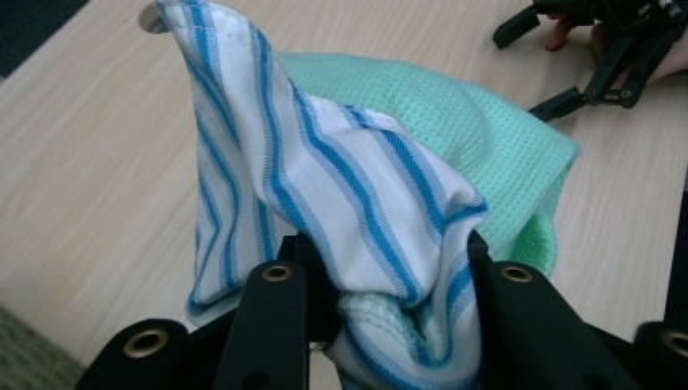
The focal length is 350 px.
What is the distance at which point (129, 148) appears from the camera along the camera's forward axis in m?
0.311

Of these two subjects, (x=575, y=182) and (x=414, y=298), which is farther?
(x=575, y=182)

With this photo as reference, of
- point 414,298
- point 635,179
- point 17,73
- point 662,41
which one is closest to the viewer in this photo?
point 414,298

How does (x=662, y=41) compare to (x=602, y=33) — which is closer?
(x=662, y=41)

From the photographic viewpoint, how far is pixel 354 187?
0.084 meters

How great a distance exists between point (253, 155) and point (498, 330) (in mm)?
63

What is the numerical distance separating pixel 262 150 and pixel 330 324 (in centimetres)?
4.3

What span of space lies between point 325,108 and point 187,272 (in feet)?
0.748

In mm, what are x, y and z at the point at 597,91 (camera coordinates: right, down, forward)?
(197, -80, 272)

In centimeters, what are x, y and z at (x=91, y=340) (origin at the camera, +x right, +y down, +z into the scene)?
(-18.4, 10.6, 25.4)

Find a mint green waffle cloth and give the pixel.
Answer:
(487, 147)

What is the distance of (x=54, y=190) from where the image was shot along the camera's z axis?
0.977 feet

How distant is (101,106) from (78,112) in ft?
0.069

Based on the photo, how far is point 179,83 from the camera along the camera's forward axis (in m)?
0.337

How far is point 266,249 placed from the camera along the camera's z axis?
0.307ft

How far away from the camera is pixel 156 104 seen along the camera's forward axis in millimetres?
328

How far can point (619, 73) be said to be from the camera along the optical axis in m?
0.272

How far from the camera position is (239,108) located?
0.081 m
